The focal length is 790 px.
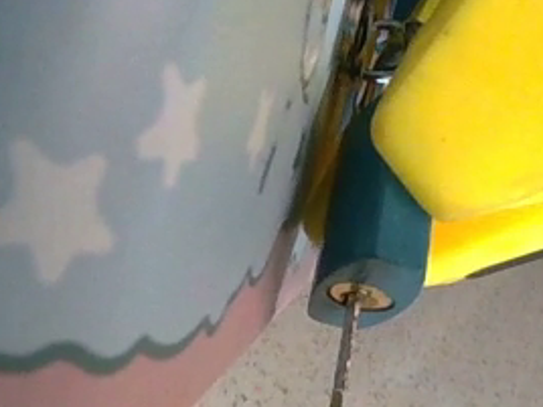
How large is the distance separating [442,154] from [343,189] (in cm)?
1.3

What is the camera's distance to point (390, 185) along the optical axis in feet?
0.309

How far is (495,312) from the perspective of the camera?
0.513 metres

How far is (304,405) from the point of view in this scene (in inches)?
12.35

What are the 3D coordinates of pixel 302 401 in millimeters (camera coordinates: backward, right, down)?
(-315, 13, 79)

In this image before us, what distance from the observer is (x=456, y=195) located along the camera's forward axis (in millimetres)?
91

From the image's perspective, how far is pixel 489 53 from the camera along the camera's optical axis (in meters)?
0.090

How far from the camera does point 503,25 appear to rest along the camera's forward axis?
9.0 centimetres

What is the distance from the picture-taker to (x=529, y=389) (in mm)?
470

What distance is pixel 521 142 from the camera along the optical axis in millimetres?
89

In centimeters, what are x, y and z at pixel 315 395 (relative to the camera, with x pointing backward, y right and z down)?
(-32.3, 1.8, 7.9)

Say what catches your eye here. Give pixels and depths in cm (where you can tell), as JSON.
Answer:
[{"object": "key", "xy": [339, 389]}, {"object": "small dark blue padlock", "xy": [359, 237], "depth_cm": 9.1}]
